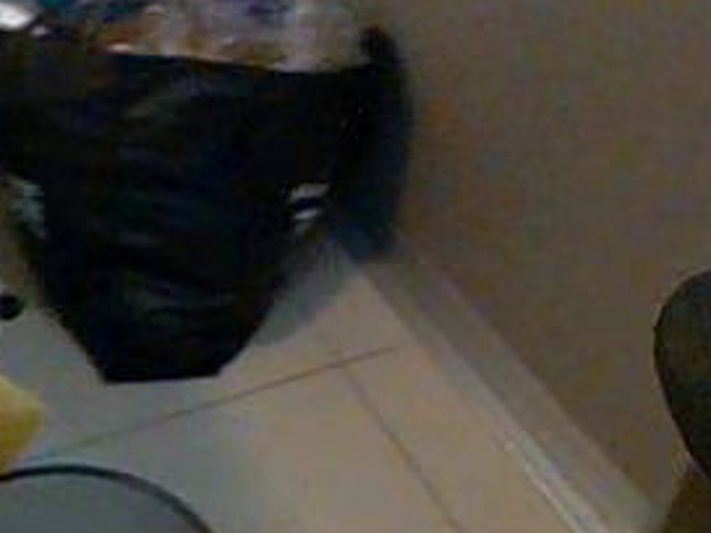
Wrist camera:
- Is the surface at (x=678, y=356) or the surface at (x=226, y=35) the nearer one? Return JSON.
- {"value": "surface at (x=678, y=356)"}
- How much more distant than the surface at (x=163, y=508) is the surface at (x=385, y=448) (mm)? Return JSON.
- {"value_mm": 364}
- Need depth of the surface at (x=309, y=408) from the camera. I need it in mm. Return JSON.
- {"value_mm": 1085}
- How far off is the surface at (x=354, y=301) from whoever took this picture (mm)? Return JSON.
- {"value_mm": 1217}
